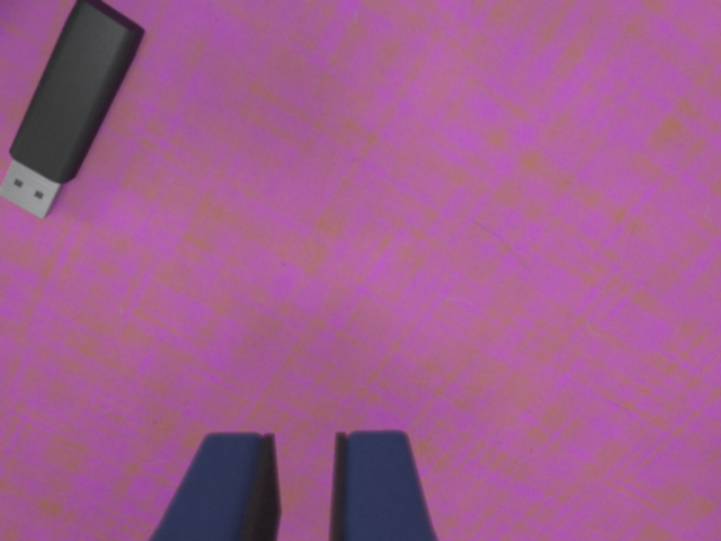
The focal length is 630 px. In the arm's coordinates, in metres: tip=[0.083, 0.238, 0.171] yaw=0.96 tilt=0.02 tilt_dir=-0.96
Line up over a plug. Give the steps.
Plug: at (70, 104)
Going straight down, the gripper lands at: (333, 265)
Error right in the picture ≈ -0.058 m
Error up in the picture ≈ 0.046 m
Picture right, in the arm's axes = (cos(yaw), sin(yaw)) = (cos(0.96), sin(0.96)) = (0.574, 0.819)
Picture up, in the arm's axes = (-sin(yaw), cos(yaw)) = (-0.819, 0.574)
Move = error right × picture right + error up × picture up = -0.058 × (0.574, 0.819) + 0.046 × (-0.819, 0.574) = (-0.071, -0.021) m
New position = tip + move = (0.083, 0.238) + (-0.071, -0.021) = (0.012, 0.217) m
Length of the move = √((-0.071)² + (-0.021)²) = 0.074 m
Lined up to begin with (within 0.02 m)? 0.074 ≥ 0.02, so no
